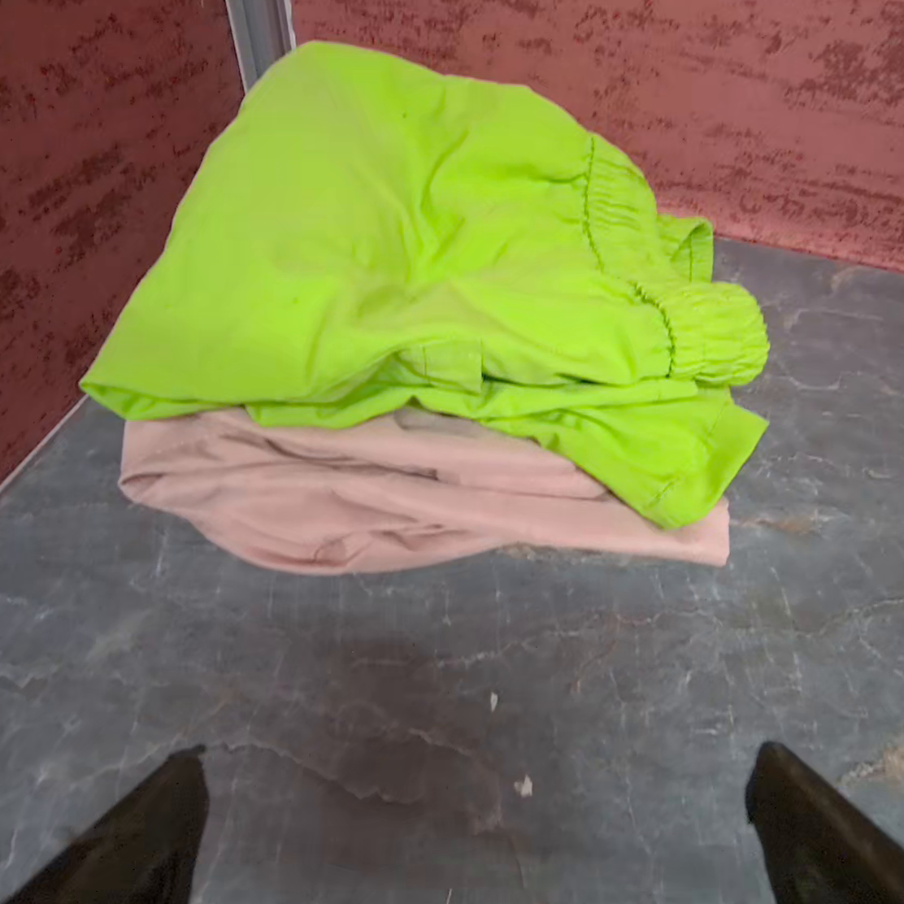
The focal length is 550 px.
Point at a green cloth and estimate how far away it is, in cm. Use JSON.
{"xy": [421, 245], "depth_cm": 29.3}
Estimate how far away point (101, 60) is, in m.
0.31
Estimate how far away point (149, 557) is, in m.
0.24
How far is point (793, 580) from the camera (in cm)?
25.3
